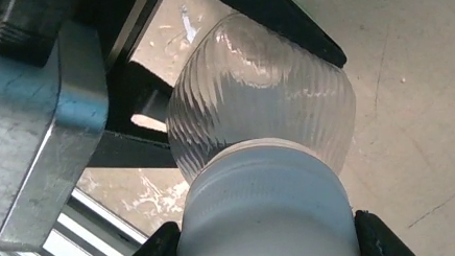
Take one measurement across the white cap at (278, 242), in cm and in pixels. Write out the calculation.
True span ≈ 3.7 cm
Endpoints: (180, 242), (357, 242)
Span in the image = 357 − 180 = 177 px
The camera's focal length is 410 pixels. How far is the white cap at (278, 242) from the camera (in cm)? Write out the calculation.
Depth = focal length × true span ÷ span in the image = 410 × 3.7 ÷ 177 = 8.6 cm
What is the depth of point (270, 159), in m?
0.090
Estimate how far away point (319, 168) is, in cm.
9.3
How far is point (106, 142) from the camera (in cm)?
14.2
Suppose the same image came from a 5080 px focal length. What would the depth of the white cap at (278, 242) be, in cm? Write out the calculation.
Depth = focal length × true span ÷ span in the image = 5080 × 3.7 ÷ 177 = 106.2 cm
